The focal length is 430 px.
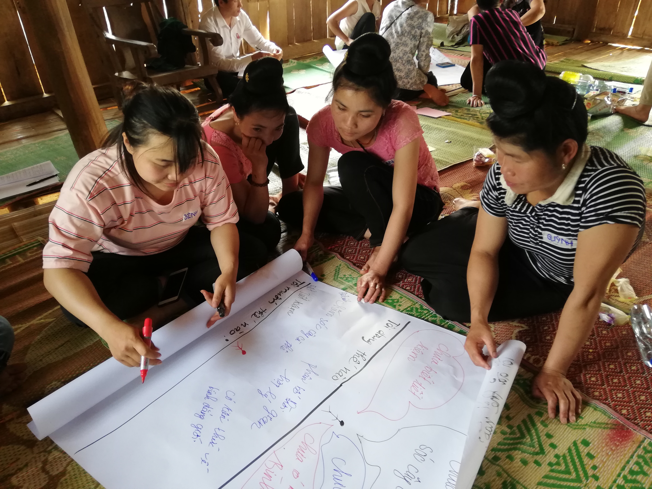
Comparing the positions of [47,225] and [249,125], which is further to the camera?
[47,225]

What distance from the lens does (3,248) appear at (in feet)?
4.85

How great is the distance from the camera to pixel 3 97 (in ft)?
9.48

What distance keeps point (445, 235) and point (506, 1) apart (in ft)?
8.70

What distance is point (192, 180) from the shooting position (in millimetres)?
1025

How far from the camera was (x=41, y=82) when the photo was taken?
3.01 metres

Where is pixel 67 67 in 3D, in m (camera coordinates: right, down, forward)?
(-0.99, -0.68, 1.65)

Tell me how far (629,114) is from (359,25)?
6.16 feet

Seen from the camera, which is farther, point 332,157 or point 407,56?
point 407,56

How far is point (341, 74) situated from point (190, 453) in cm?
92

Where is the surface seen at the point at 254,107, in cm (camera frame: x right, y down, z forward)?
(-19, -36, 115)

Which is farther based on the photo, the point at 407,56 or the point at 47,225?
the point at 407,56

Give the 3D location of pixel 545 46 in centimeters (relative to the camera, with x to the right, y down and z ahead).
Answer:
(215, -193, 421)

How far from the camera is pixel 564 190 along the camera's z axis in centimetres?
83

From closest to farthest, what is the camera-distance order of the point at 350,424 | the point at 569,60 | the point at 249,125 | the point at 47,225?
the point at 350,424
the point at 249,125
the point at 47,225
the point at 569,60

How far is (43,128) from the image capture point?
271 cm

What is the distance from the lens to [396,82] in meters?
1.11

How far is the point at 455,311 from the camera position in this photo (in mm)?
1080

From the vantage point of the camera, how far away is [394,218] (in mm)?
1234

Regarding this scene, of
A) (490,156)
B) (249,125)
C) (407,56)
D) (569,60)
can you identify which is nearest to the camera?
(249,125)

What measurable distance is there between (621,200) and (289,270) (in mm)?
777

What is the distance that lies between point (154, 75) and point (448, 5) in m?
4.07

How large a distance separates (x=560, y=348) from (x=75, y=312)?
99 cm
